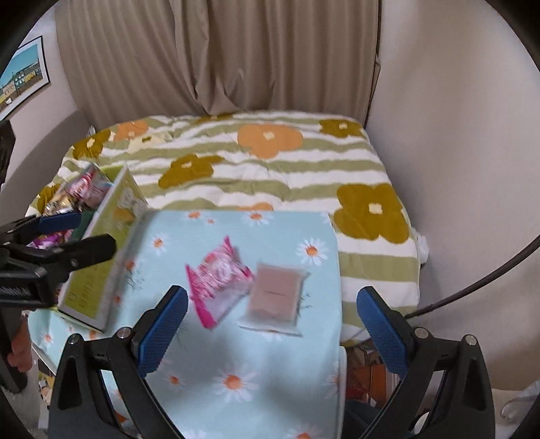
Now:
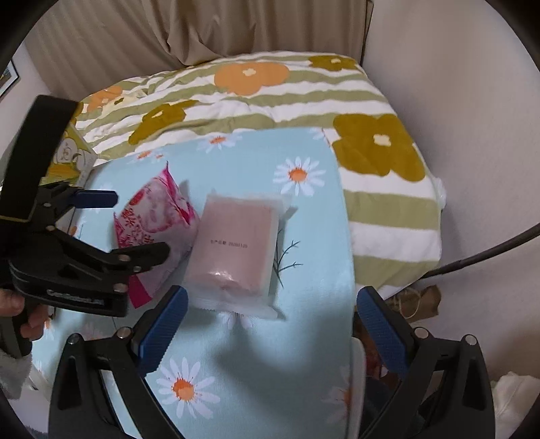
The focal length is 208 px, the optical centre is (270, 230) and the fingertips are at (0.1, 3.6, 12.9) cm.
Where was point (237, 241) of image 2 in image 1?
[278, 292]
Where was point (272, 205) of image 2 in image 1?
[298, 272]
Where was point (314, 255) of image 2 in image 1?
[319, 302]
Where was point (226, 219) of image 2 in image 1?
[271, 279]
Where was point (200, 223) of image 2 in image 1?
[255, 280]
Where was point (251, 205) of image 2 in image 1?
[286, 272]
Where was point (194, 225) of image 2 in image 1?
[251, 281]
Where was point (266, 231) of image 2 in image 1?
[294, 287]
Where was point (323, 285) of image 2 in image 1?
[323, 319]
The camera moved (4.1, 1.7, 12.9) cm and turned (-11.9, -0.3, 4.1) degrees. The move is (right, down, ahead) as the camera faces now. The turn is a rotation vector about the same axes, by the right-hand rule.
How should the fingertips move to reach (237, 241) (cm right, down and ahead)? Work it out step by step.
Same point in image 1: (278, 292)
Lens distortion: small
Without the rotation = (278, 292) rotated by (11.9, 0.3, -4.1) degrees = (282, 246)
Disparity in x = 282 - 237 = 45 px
Pixels from centre = 282 - 270 = 12 px
Depth = (focal length × move right - pixels from centre × move ahead) / disparity = (208 × 4.1 - 12 × 12.9) / 45 = (852.8 - 154.8) / 45 = 698 / 45 = 15.5 cm
Right of the camera = (x - centre x) × depth / focal length = (237 - 270) × 15.5 / 208 = -2.5 cm
Down from the camera = (y - centre y) × depth / focal length = (241 - 230) × 15.5 / 208 = 0.8 cm
From the fingertips = (right, down, depth) - fingertips = (-2.5, 0.8, 15.5) - (0.1, 3.6, 12.9) = (-2.6, -2.8, 2.6) cm
Is that point where the fingertips would close? no
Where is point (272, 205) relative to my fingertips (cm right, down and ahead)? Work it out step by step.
Same point in image 1: (298, 272)
Lens distortion: small
Without the rotation = (298, 272) rotated by (11.9, 0.3, -4.1) degrees = (300, 226)
Disparity in x = 300 - 272 = 28 px
Pixels from centre = 300 - 270 = 30 px
Depth = (focal length × move right - pixels from centre × move ahead) / disparity = (208 × 4.1 - 30 × 12.9) / 28 = (852.8 - 387) / 28 = 465.8 / 28 = 16.6 cm
Right of the camera = (x - centre x) × depth / focal length = (272 - 270) × 16.6 / 208 = 0.2 cm
Down from the camera = (y - centre y) × depth / focal length = (205 - 230) × 16.6 / 208 = -2.0 cm
From the fingertips = (right, down, depth) - fingertips = (0.2, -2.0, 16.6) - (0.1, 3.6, 12.9) = (0.1, -5.6, 3.7) cm
Is that point where the fingertips would close? no
